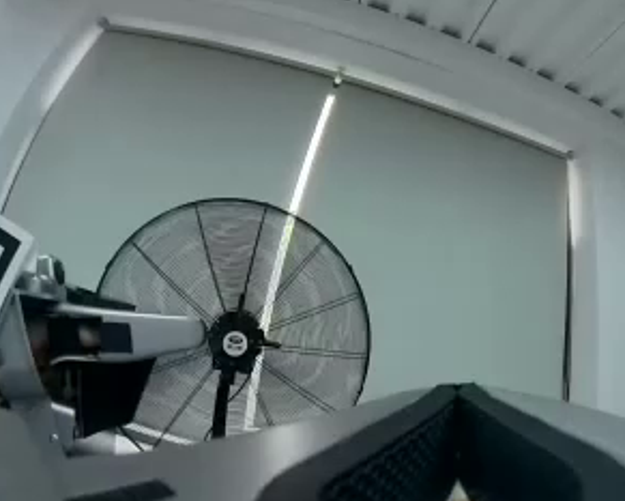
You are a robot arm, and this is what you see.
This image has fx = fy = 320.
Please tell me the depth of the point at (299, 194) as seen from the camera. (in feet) Maybe 5.8 feet.
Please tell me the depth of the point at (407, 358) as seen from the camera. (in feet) Maybe 5.1 feet.
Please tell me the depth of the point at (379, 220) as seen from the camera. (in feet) Maybe 5.6 feet.
